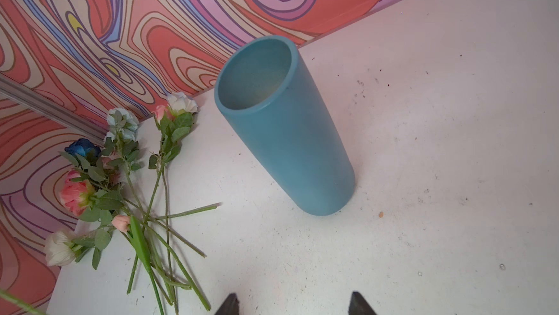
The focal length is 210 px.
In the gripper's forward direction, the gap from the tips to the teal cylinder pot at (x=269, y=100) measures 9.0 centimeters.
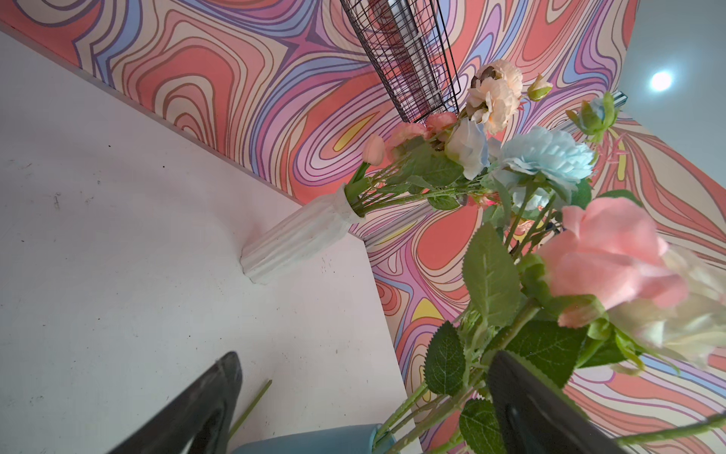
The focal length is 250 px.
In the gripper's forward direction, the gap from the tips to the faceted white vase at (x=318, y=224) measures 30.2 centimeters.
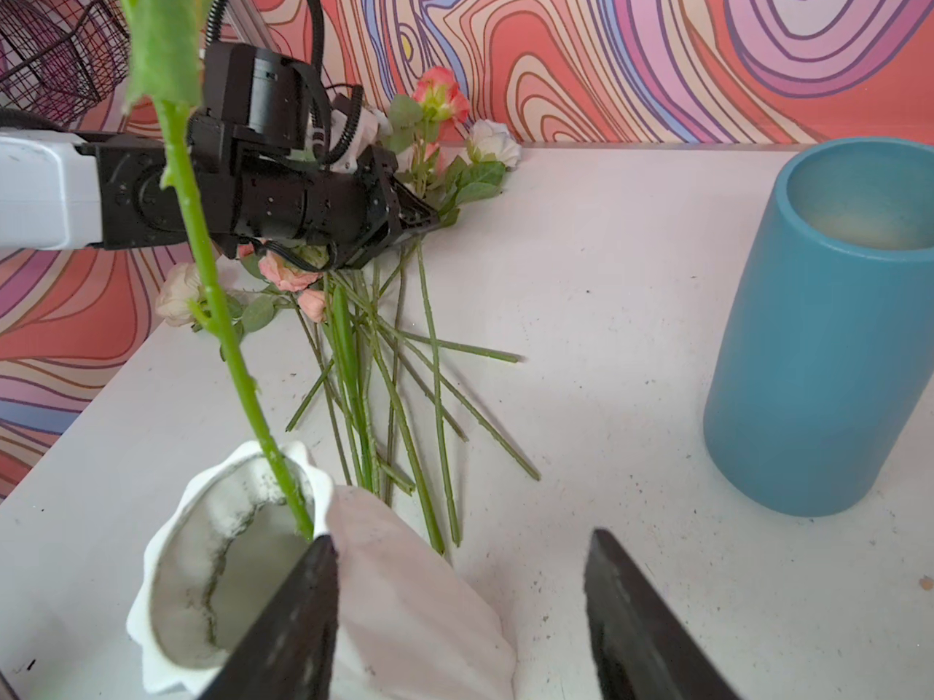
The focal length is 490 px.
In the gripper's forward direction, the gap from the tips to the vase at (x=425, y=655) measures 5.0 centimeters.
